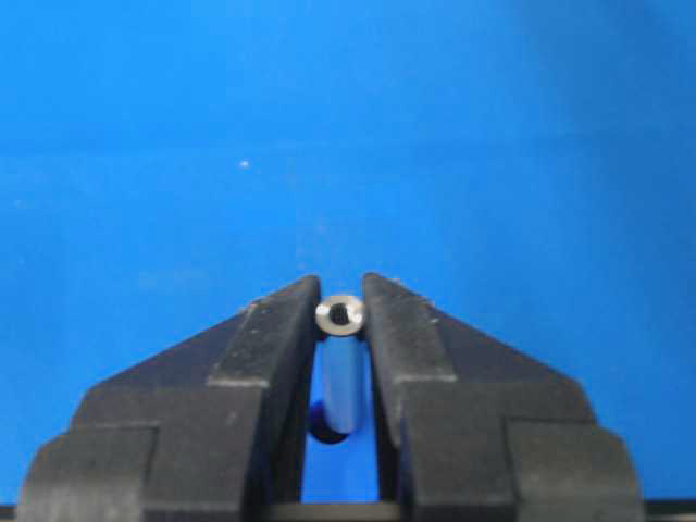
**Question:** Which is nearer to the camera, would you say: point 586,283 or point 133,475?
**Answer:** Point 133,475

**Question:** In the actual world, point 631,335 is how far from point 360,161? Round it.
**Answer:** Approximately 13 cm

**Question:** For my depth test, please say which of point 459,471 and point 179,147 is the farther object.
**Answer:** Point 179,147

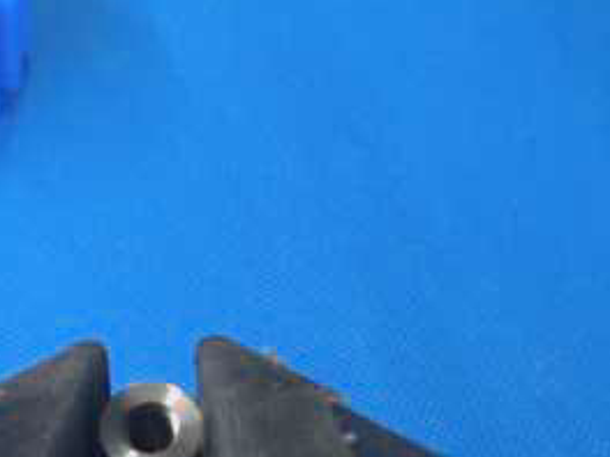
**Question:** Which is nearer to the camera, would you say: point 8,435 or point 412,107?
**Answer:** Point 8,435

**Question:** In the actual world, point 412,107 is how far from point 271,435? Round it.
**Answer:** Approximately 21 cm

**Question:** For my depth test, please say which of point 271,435 and point 426,153 is the farther object.
**Answer:** Point 426,153

